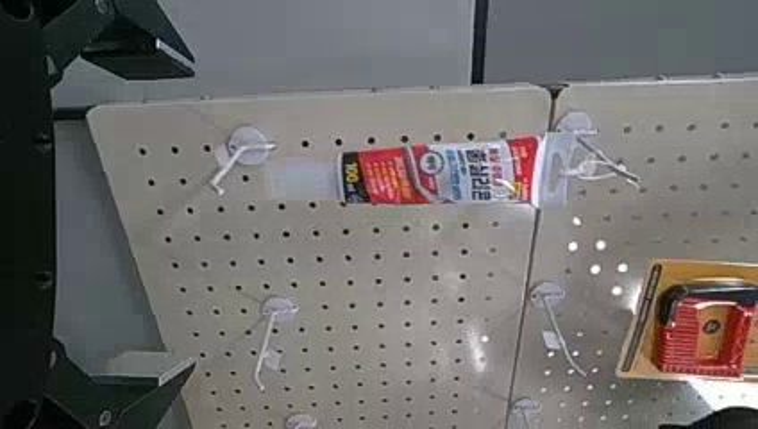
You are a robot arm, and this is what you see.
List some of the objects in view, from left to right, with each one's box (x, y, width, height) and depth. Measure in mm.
1. beige metal pegboard: [89, 86, 462, 343]; 418 mm
2. white pegboard hook: [209, 127, 66, 68]; 333 mm
3. white pegboard hook: [254, 297, 45, 94]; 405 mm
4. beige metal pegboard: [513, 79, 245, 348]; 348 mm
5. white pegboard hook: [529, 282, 57, 95]; 409 mm
6. red tool in packaging: [654, 281, 104, 98]; 328 mm

